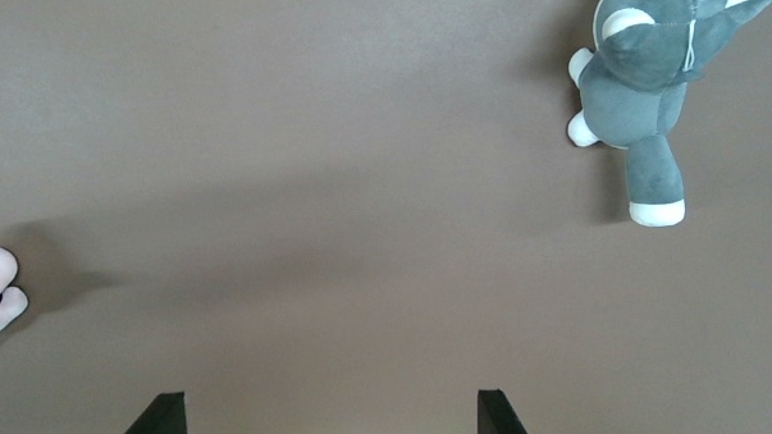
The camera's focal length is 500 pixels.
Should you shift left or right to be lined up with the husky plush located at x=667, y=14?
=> Confirmed: right.
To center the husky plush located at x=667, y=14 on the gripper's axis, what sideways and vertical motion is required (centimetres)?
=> Go 27.1 cm to the right and 20.3 cm up.
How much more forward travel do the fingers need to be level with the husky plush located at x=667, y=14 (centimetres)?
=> Close to 27.8 cm.
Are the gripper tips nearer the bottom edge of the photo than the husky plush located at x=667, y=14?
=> Yes.
